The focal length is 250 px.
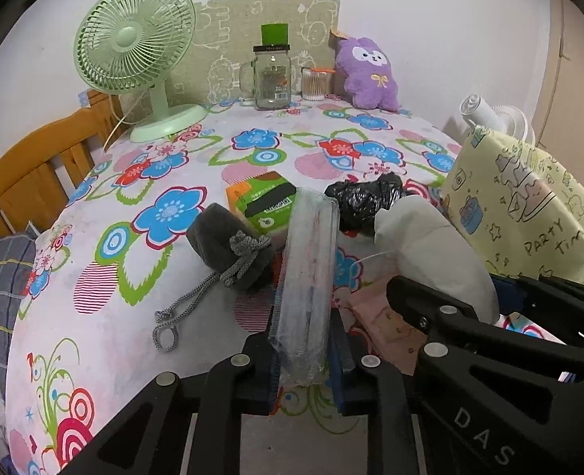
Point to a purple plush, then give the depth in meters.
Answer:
[367, 75], 0.437 meters

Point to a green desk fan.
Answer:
(136,56)

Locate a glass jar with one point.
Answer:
(272, 79)

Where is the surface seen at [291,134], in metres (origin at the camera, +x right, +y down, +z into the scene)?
(-0.003, -0.157, 0.350)

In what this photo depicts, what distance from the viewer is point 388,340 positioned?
127 mm

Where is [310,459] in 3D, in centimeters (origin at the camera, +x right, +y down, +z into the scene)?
(0.8, 11.4, 8.8)

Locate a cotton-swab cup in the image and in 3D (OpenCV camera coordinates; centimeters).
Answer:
[316, 85], at (5.1, -34.9, 48.5)

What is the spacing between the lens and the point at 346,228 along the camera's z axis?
20.0cm

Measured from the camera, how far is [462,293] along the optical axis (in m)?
0.09

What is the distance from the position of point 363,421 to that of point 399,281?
8.0cm

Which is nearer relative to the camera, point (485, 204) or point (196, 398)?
point (196, 398)

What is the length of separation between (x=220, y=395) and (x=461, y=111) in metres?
0.86

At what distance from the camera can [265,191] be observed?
0.668 feet

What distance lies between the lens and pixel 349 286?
16.5 centimetres

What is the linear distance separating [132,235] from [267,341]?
193mm

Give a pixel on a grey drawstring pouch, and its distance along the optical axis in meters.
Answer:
(230, 247), 0.133 meters

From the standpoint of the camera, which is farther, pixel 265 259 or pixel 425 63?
pixel 425 63

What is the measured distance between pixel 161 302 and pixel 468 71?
1.01m

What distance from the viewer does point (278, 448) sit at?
93 mm

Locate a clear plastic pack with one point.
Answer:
[308,279]

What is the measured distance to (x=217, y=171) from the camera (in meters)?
0.28

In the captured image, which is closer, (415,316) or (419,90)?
(415,316)

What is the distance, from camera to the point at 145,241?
198 mm
